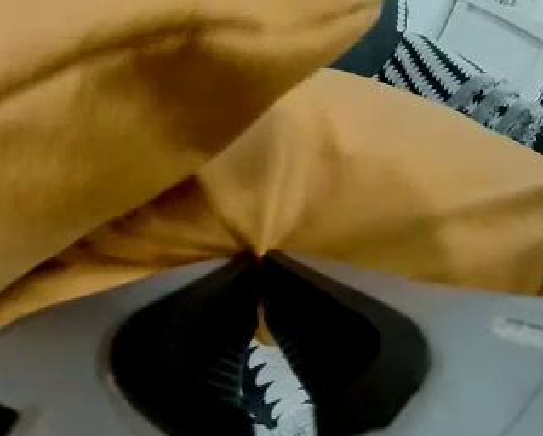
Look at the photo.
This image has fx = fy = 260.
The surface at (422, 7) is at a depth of 0.676 meters.
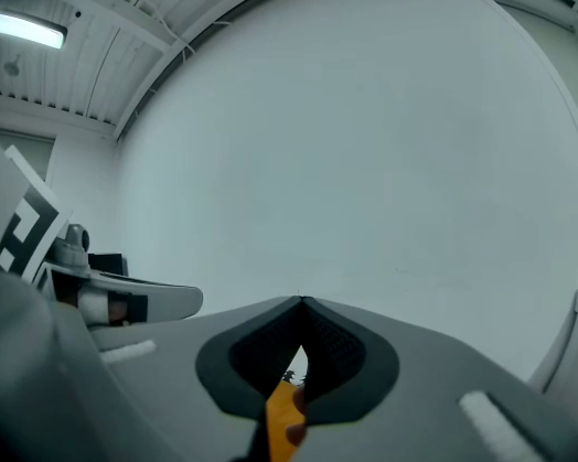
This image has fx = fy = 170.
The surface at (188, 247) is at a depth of 0.732 meters.
